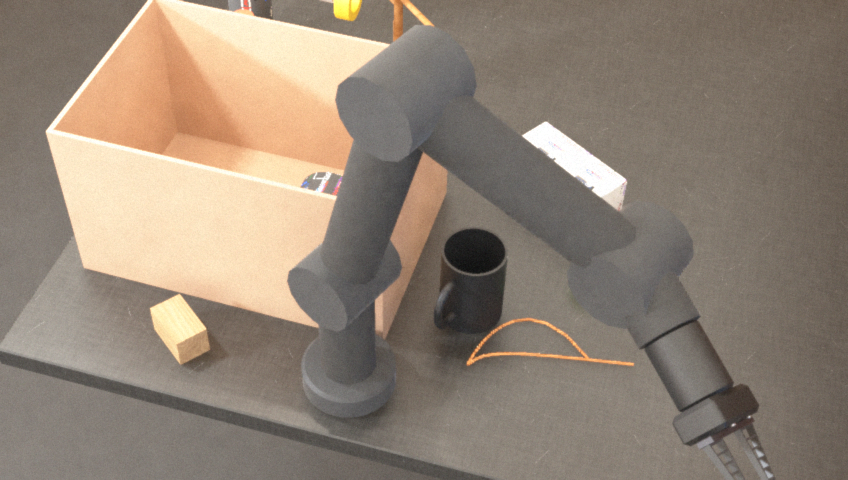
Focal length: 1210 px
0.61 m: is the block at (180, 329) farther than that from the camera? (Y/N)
Y.
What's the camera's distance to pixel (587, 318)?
1.42 m.
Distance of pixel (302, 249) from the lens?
1.31 m.
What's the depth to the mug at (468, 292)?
1.35 m.
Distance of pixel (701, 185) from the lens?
1.58 m.
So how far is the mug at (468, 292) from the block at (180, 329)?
0.32 m.
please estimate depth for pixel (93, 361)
1.36 m.
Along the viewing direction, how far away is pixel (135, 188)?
1.32 m.
